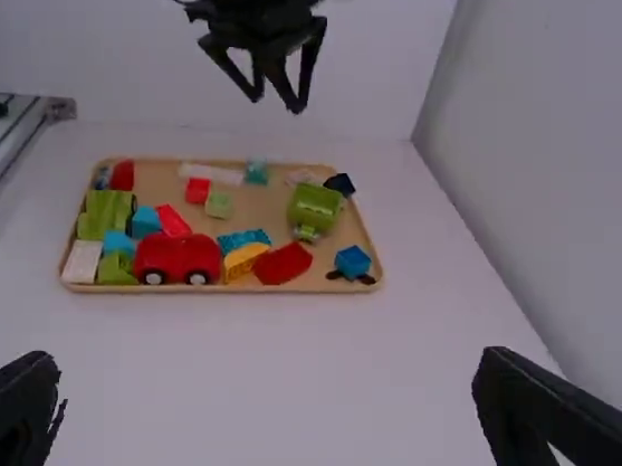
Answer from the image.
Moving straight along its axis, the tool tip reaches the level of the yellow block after 0.35 metres.
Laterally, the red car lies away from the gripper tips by 0.08 metres to the left.
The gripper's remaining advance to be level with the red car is 0.34 metres.
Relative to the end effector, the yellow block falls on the left.
